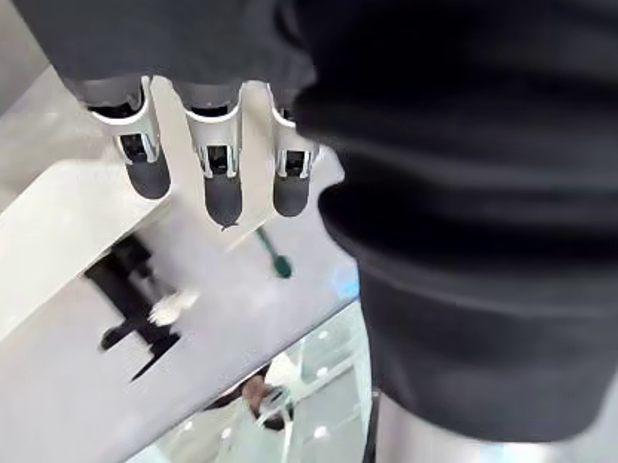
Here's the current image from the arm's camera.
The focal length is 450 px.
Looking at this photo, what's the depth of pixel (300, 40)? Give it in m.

0.069

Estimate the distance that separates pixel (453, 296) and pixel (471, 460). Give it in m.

0.043

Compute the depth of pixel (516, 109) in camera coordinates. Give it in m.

0.050

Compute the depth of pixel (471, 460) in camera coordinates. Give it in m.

0.087

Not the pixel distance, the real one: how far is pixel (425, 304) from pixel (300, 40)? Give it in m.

0.043

